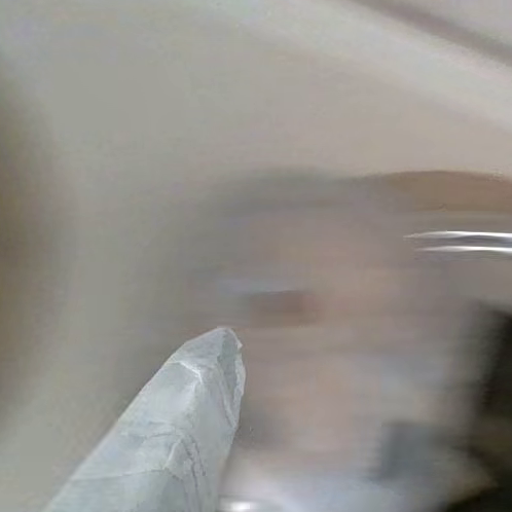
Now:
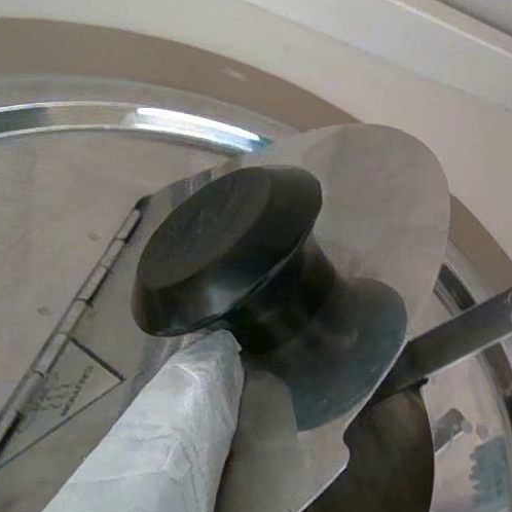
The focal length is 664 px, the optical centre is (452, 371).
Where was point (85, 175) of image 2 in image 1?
[477, 284]
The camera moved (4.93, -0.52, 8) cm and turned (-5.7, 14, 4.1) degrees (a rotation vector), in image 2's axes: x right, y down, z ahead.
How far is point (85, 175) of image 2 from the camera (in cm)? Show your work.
Same point in image 1: (477, 284)
Lens distortion: small
With the camera's turn undone = (477, 284) rotated by (5.7, -14, -4.1) degrees = (303, 217)
Disparity in x = 303 - 85 = 218 px
Pixels from centre = 303 - 452 = -149 px
Depth = (focal length × move right - pixels from centre × move ahead) / disparity = (664 × 4.93 - (-149) × 8) / 218 = (3273.52 - (-1192)) / 218 = 4465.52 / 218 = 20.5 cm
